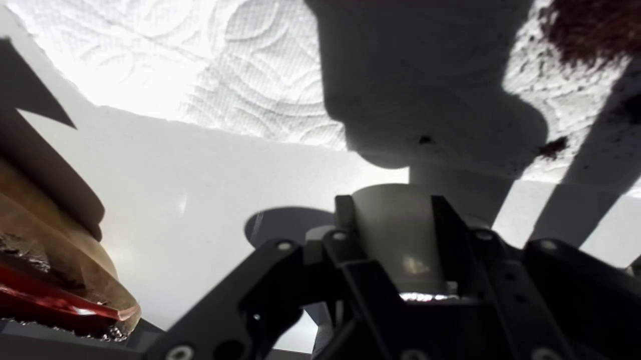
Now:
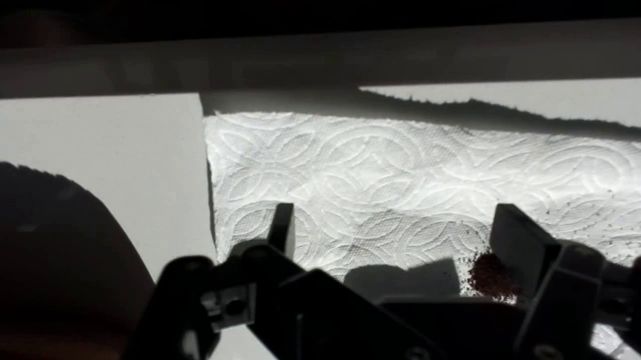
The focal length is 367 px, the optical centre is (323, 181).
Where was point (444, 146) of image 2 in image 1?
out of view
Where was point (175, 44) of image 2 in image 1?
out of view
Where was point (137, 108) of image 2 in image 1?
out of view
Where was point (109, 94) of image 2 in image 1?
out of view
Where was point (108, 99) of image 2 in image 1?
out of view
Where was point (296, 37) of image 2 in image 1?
out of view
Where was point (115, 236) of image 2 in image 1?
out of view
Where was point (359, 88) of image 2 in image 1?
out of view
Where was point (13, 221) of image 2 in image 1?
out of view
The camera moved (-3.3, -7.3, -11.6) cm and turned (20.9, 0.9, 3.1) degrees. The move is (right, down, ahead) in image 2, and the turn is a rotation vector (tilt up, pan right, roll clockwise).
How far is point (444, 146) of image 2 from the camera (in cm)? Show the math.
In image 1: out of view, so can't triangulate
Depth by eye ≈ 18.4 cm
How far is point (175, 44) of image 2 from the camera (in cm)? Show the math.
In image 1: out of view, so can't triangulate
Depth by eye ≈ 17.2 cm
